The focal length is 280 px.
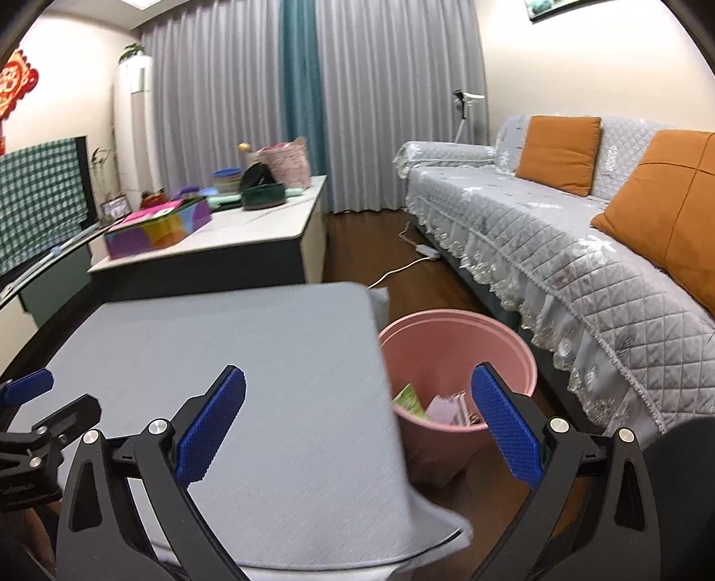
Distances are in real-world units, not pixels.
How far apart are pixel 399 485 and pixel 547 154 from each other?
4.811 feet

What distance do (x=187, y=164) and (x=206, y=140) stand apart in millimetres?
268

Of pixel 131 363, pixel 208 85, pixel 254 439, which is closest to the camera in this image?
pixel 254 439

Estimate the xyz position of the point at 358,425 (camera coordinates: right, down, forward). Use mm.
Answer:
(1, 135, 258)

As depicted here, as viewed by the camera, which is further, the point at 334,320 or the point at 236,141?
the point at 236,141

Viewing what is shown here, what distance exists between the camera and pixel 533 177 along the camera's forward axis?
3.703ft

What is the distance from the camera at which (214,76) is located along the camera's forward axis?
1.619 metres

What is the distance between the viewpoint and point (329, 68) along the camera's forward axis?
173.2cm

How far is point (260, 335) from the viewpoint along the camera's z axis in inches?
15.70

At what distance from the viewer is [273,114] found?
1871 millimetres

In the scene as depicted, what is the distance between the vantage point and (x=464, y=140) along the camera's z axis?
1.975 m

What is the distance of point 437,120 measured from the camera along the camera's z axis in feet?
6.550

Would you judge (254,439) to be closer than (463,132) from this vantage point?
Yes

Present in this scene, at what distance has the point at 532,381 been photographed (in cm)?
31.5

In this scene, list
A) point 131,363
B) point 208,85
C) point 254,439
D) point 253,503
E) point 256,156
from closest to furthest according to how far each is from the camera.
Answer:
point 253,503
point 254,439
point 131,363
point 256,156
point 208,85

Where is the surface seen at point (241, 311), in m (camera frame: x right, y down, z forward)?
(-0.203, 0.037, 0.460)

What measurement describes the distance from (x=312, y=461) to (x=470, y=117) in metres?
2.450

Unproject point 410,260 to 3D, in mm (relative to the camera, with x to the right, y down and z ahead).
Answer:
(266, -149, 1389)

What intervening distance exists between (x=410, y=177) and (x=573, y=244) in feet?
4.473

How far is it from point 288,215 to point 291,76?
6.173 ft

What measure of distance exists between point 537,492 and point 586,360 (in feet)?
1.755

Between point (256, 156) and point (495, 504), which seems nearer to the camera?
point (495, 504)

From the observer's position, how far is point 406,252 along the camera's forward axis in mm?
1489
